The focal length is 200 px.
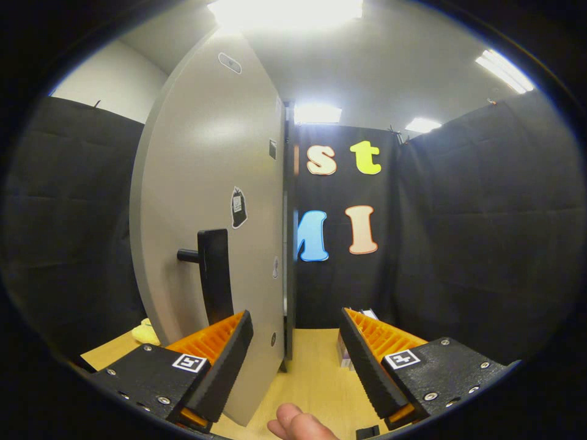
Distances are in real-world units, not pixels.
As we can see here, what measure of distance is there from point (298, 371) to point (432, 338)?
0.75m

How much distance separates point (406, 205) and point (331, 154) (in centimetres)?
54.2

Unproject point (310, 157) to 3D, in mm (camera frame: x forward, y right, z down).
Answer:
(1094, 98, -412)

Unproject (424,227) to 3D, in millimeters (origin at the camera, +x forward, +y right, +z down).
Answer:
(891, 682, 39)

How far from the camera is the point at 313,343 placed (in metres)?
0.67

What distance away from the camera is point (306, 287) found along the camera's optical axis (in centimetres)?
105.7

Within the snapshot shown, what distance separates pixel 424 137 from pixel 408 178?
0.31 m

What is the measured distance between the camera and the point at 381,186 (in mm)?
1053

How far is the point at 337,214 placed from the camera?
3.492 ft

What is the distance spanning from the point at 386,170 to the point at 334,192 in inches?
14.35

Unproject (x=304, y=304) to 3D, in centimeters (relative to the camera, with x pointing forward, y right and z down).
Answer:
(105.3, 6.3, 55.0)

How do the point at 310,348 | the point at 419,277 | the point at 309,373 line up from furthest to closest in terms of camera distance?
the point at 419,277
the point at 310,348
the point at 309,373

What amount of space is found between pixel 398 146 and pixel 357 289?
1.03 meters

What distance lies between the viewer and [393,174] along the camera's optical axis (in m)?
1.05

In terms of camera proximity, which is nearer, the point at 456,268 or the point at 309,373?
the point at 309,373

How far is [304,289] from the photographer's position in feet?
3.47

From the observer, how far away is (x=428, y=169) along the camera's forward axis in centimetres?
87.8

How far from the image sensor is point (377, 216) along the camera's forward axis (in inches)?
41.15

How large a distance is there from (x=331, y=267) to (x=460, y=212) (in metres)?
0.76

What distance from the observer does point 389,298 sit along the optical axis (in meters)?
1.01

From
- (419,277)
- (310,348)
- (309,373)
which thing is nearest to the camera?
(309,373)

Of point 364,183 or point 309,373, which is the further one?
point 364,183
